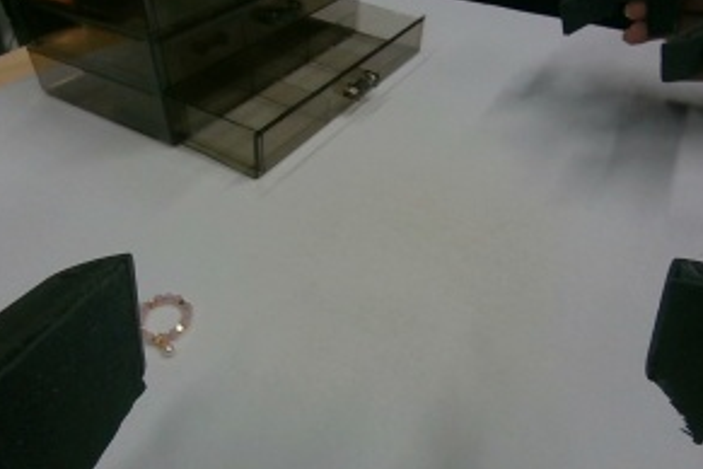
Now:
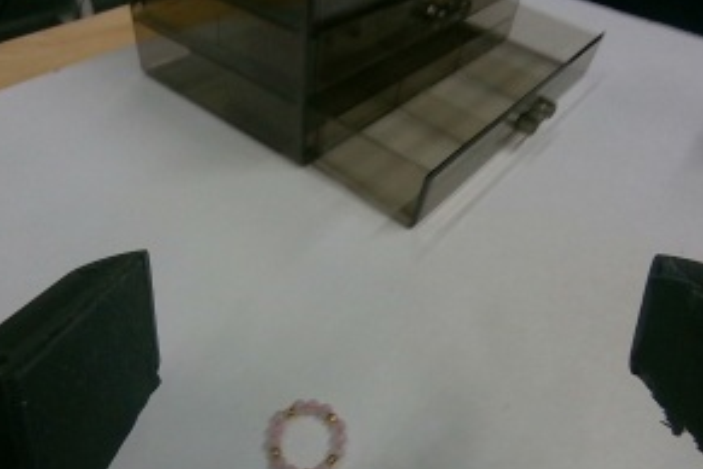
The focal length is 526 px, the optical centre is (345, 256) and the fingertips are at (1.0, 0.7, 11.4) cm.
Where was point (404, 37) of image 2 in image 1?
[246, 37]
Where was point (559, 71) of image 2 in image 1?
[382, 48]
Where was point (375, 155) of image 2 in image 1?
[232, 131]
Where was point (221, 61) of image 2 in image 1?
[106, 75]
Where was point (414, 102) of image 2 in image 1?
[271, 89]
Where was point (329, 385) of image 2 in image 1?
[185, 284]
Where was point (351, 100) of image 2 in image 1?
[207, 90]
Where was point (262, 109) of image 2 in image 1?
[137, 106]
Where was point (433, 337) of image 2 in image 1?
[265, 247]
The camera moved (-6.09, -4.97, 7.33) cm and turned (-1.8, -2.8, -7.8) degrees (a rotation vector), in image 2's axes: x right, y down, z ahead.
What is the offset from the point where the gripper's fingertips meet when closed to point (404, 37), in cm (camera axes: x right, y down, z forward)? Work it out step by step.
Same point in image 1: (246, 37)
Lens distortion: small
Corrected for the turn = (246, 37) rotated by (1.8, 2.8, 7.8) degrees = (303, 9)
Disparity in x = 303 - 404 = -101 px
Pixels from centre = 303 - 345 = -42 px
Depth = (focal length * move right - pixels from centre * move ahead) / disparity = (526 * (-6.09) - (-42) * 7.33) / (-101) = (-3203.34 - (-307.86)) / (-101) = -2895.48 / (-101) = 28.7 cm
Right of the camera = (x - centre x) * depth / focal length = (404 - 345) * 28.7 / 526 = 3.2 cm
Down from the camera = (y - centre y) * depth / focal length = (37 - 256) * 28.7 / 526 = -11.9 cm
From the fingertips = (right, down, depth) - fingertips = (3.2, -11.9, 28.7) - (1.0, 0.7, 11.4) = (2.2, -12.6, 17.3) cm
Between the fingers? no
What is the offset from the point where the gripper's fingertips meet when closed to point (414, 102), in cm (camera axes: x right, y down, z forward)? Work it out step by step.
Same point in image 1: (271, 89)
Lens distortion: small
Corrected for the turn = (271, 89) rotated by (1.8, 2.8, 7.8) degrees = (321, 65)
Disparity in x = 321 - 414 = -93 px
Pixels from centre = 321 - 345 = -24 px
Depth = (focal length * move right - pixels from centre * move ahead) / disparity = (526 * (-6.09) - (-24) * 7.33) / (-93) = (-3203.34 - (-175.92)) / (-93) = -3027.42 / (-93) = 32.6 cm
Right of the camera = (x - centre x) * depth / focal length = (414 - 345) * 32.6 / 526 = 4.3 cm
Down from the camera = (y - centre y) * depth / focal length = (102 - 256) * 32.6 / 526 = -9.5 cm
From the fingertips = (right, down, depth) - fingertips = (4.3, -9.5, 32.6) - (1.0, 0.7, 11.4) = (3.3, -10.2, 21.2) cm
Between the fingers? no
